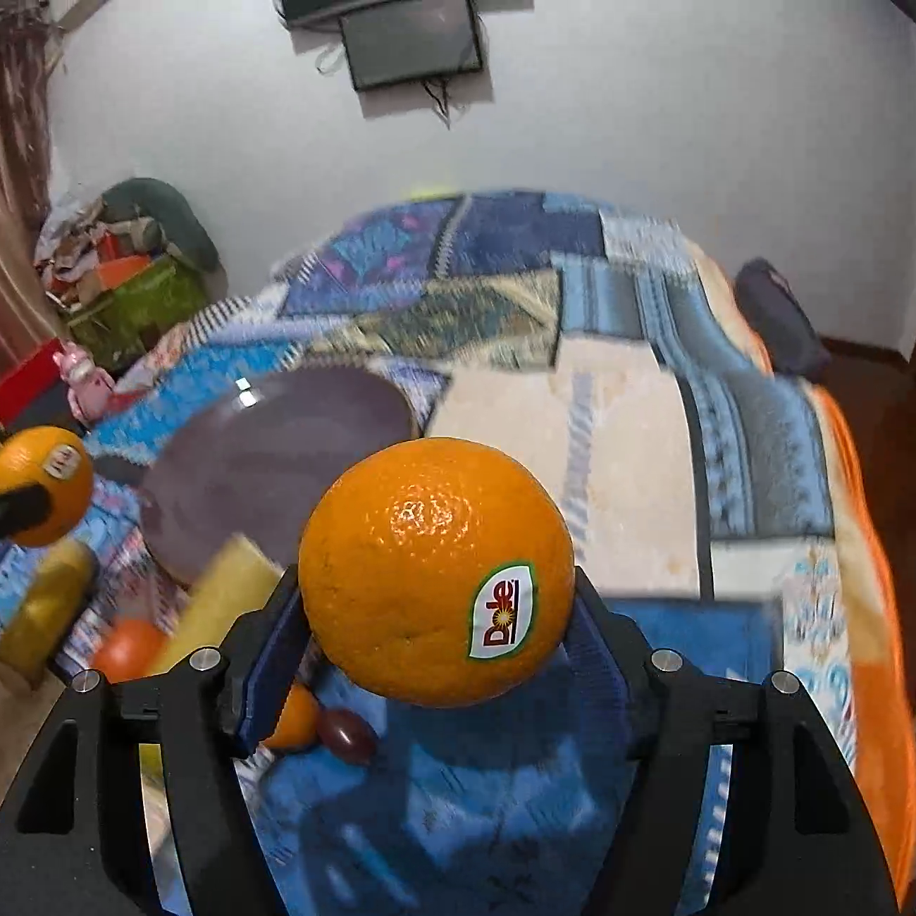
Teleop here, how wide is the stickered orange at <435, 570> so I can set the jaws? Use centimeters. roughly 6.4 centimeters
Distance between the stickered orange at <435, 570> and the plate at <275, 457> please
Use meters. roughly 0.226 meters
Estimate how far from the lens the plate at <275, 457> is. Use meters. roughly 0.282 meters
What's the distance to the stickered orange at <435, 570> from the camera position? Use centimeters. roughly 8.5 centimeters
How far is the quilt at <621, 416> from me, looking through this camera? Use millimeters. roughly 234 millimeters
